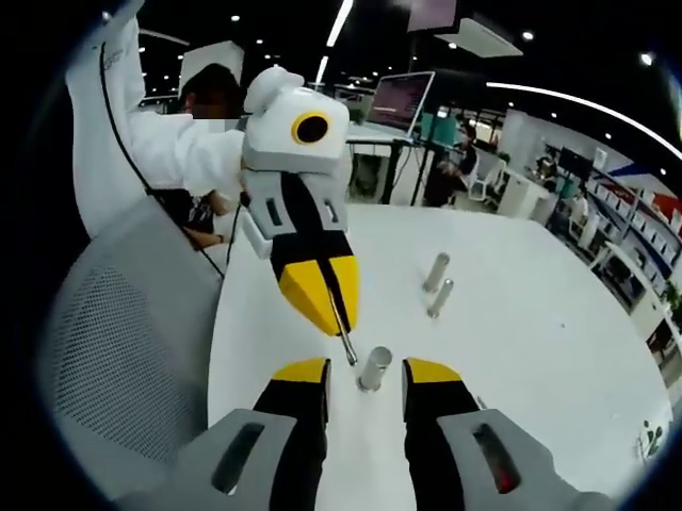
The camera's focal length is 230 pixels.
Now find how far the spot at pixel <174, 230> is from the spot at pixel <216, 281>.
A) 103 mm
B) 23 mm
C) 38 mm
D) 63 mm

A

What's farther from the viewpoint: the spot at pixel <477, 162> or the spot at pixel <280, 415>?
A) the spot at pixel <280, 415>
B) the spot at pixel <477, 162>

B

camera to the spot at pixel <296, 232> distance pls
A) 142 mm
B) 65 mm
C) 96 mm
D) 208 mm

A

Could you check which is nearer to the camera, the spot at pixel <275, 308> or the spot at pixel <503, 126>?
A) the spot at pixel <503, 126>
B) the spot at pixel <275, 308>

B

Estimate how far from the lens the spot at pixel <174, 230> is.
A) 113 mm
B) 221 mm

B

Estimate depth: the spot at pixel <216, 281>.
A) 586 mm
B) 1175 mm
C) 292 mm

C

